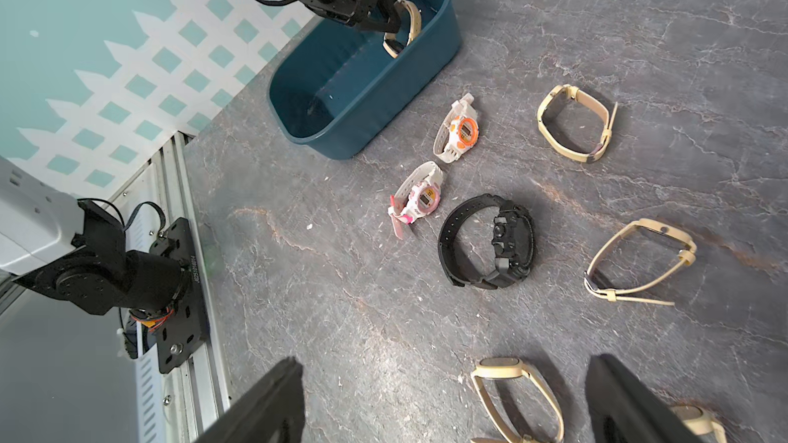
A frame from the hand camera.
To land the fingertips on the beige loose watch near (x=516, y=412), translate the gripper 5 cm to the right, 16 cm down and 9 cm forward.
